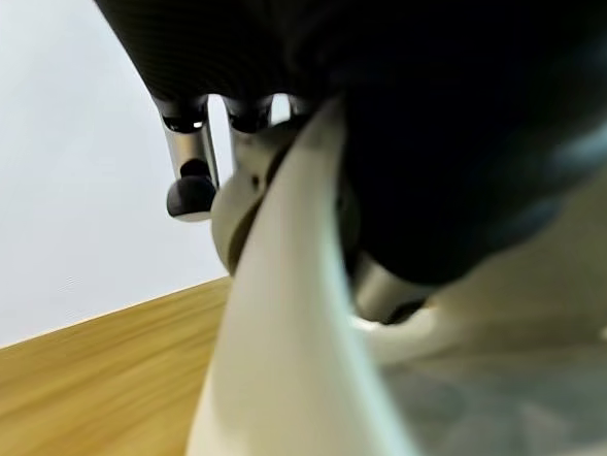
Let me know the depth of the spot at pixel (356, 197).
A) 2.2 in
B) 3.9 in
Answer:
A
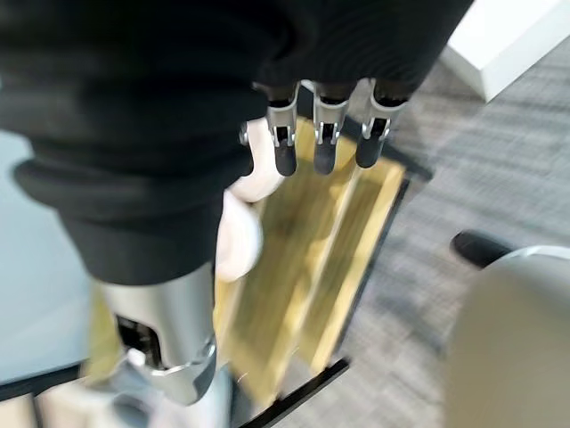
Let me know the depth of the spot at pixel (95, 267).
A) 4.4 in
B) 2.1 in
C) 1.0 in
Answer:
B
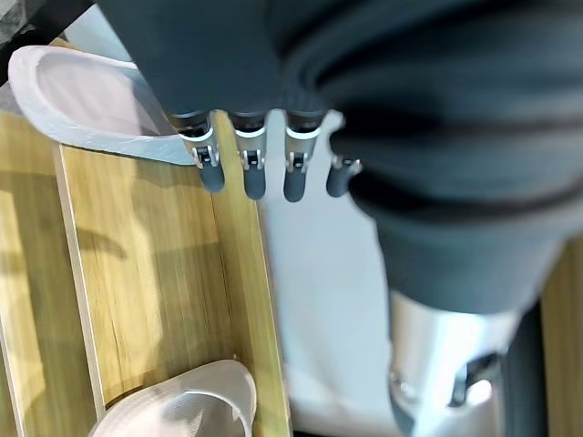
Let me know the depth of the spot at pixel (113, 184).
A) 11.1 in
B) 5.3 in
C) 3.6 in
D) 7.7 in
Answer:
A
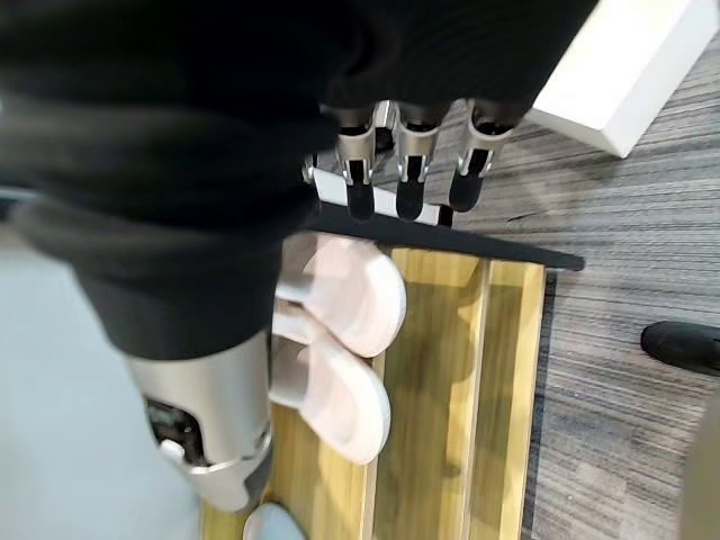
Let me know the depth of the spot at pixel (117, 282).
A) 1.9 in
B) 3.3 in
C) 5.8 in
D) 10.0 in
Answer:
A
